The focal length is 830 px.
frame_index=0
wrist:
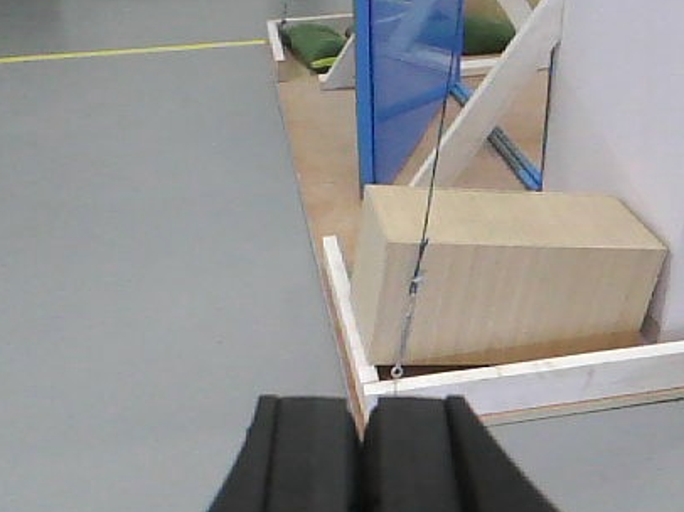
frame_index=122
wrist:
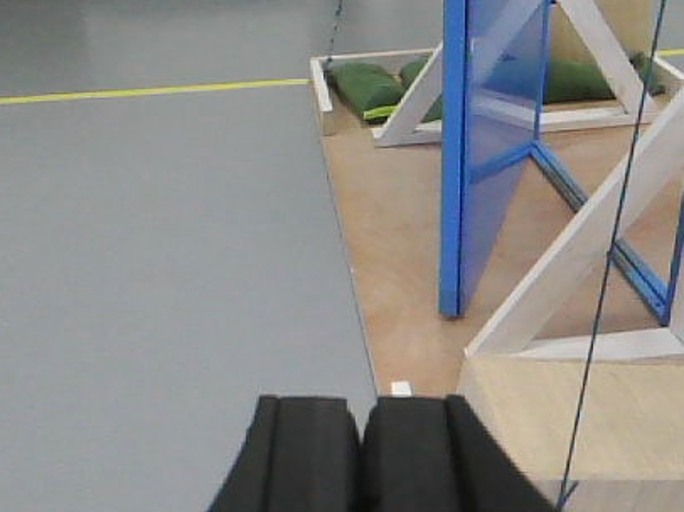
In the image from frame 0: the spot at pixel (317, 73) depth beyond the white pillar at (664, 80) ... 166 cm
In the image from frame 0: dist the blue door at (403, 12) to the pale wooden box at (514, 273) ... 96 cm
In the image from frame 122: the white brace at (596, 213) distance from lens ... 141 cm
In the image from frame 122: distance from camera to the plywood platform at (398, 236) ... 201 cm
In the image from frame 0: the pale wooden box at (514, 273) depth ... 138 cm
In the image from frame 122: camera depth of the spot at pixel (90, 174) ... 243 cm
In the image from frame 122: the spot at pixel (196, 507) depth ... 133 cm
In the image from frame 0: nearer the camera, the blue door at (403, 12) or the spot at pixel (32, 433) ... The spot at pixel (32, 433)
